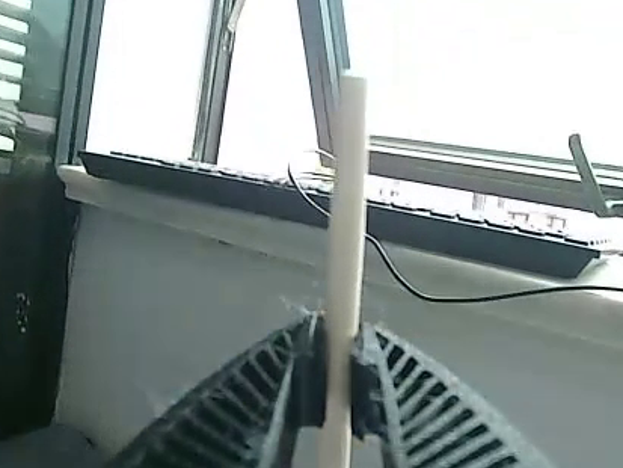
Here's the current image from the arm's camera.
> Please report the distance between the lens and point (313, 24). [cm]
Roughly 87.9 centimeters from the viewpoint.
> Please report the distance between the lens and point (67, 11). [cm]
Roughly 66.9 centimeters from the viewpoint.
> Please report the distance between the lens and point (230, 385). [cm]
Roughly 10.6 centimeters from the viewpoint.
